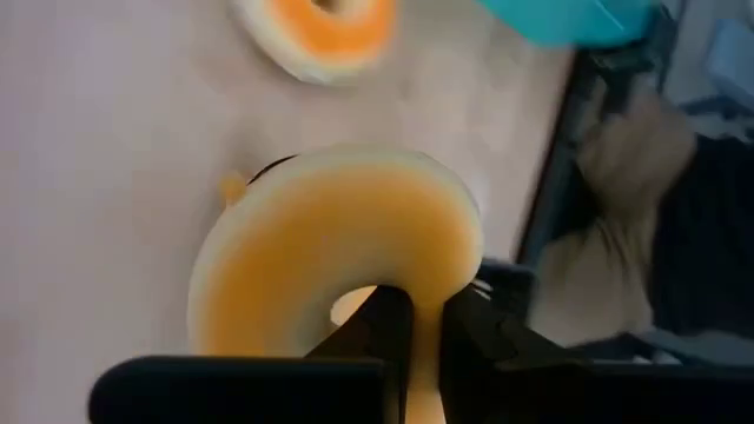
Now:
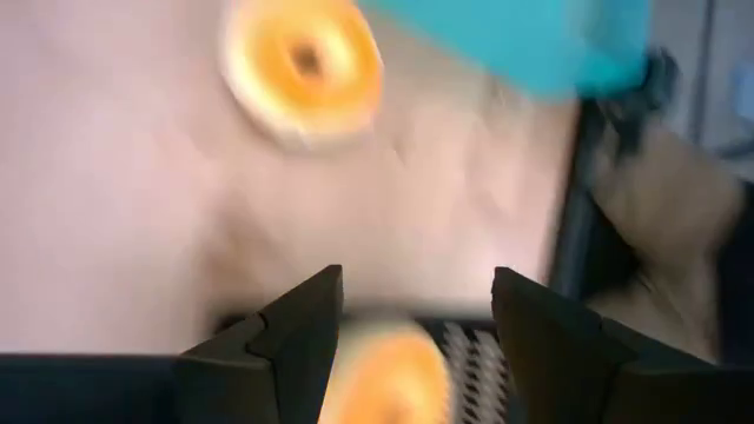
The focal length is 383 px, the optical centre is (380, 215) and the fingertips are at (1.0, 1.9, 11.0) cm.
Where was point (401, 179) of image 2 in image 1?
[404, 116]
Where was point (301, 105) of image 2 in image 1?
[317, 37]
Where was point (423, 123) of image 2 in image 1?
[430, 64]
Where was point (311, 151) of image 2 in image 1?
[322, 84]
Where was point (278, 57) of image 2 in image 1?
out of view
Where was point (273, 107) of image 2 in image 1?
[290, 41]
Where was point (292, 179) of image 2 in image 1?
[304, 110]
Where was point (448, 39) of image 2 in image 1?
out of view
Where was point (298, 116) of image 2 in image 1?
[313, 50]
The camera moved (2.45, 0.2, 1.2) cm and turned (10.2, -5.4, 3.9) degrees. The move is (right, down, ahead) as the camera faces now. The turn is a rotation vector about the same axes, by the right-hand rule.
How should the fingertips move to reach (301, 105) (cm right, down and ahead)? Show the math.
In image 1: (317, 37)
Lens distortion: small
Without the rotation = (317, 37) rotated by (-10.2, 5.4, -3.9) degrees = (348, 119)
Disparity in x = 348 − 301 = 47 px
Pixels from centre = 348 − 380 = -32 px
Depth = (focal length × move right − pixels from centre × move ahead) ÷ disparity = (383 × 2.45 − (-32) × 1.2) ÷ 47 = (938.35 − (-38.4)) ÷ 47 = 976.75 ÷ 47 = 20.8 cm
Right of the camera = (x − centre x) × depth ÷ focal length = (301 − 380) × 20.8 ÷ 383 = -4.3 cm
Down from the camera = (y − centre y) × depth ÷ focal length = (105 − 215) × 20.8 ÷ 383 = -6.0 cm
From the fingertips = (right, down, depth) − fingertips = (-4.3, -6.0, 20.8) − (1.0, 1.9, 11.0) = (-5.3, -7.9, 9.8) cm
Is that point where the fingertips would close? no
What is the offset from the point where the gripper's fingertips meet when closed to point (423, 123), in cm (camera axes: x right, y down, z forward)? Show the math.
In image 1: (430, 64)
Lens distortion: small
Without the rotation = (430, 64) rotated by (-10.2, 5.4, -3.9) degrees = (456, 133)
Disparity in x = 456 − 423 = 33 px
Pixels from centre = 456 − 380 = 76 px
Depth = (focal length × move right − pixels from centre × move ahead) ÷ disparity = (383 × 2.45 − 76 × 1.2) ÷ 33 = (938.35 − 91.2) ÷ 33 = 847.15 ÷ 33 = 25.7 cm
Right of the camera = (x − centre x) × depth ÷ focal length = (423 − 380) × 25.7 ÷ 383 = 2.9 cm
Down from the camera = (y − centre y) × depth ÷ focal length = (123 − 215) × 25.7 ÷ 383 = -6.2 cm
From the fingertips = (right, down, depth) − fingertips = (2.9, -6.2, 25.7) − (1.0, 1.9, 11.0) = (1.9, -8.1, 14.7) cm
Is that point where the fingertips would close? no
